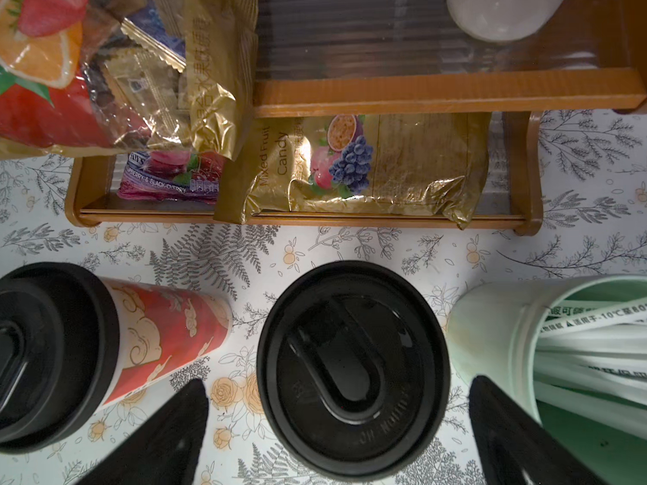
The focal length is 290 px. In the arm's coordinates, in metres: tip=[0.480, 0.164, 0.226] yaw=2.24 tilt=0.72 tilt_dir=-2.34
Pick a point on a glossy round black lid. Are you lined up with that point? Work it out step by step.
Glossy round black lid: at (352, 358)
Where the gripper would land if lowered vertically: (344, 375)
Error right in the image: about 0.004 m
Error up in the image: about 0.006 m
Image right, in the arm's axes = (cos(yaw), sin(yaw)) = (cos(2.24), sin(2.24)) = (-0.620, 0.784)
Image up, in the arm's axes = (-sin(yaw), cos(yaw)) = (-0.784, -0.620)
Move = error right * image right + error up * image up = 0.004 * (-0.620, 0.784) + 0.006 * (-0.784, -0.620) = (-0.007, -0.001) m
New position = tip + move = (0.480, 0.164) + (-0.007, -0.001) = (0.473, 0.163) m
Length of the move = sqrt((-0.007)^2 + (-0.001)^2) = 0.007 m
Lined up (within 0.02 m)? 0.007 < 0.02, so yes
